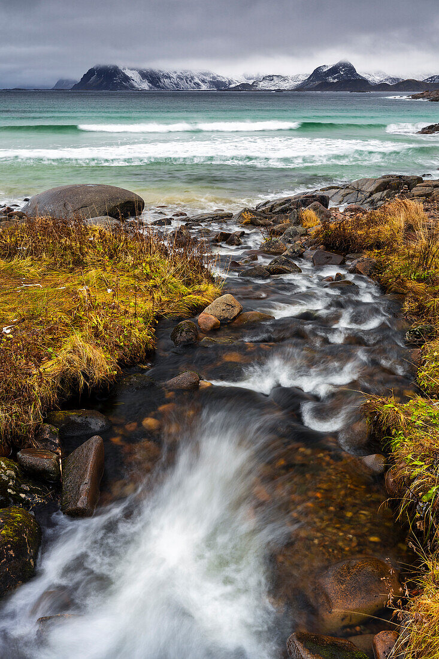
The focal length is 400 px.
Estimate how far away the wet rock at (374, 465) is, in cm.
427.7
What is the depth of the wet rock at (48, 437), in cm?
446.5
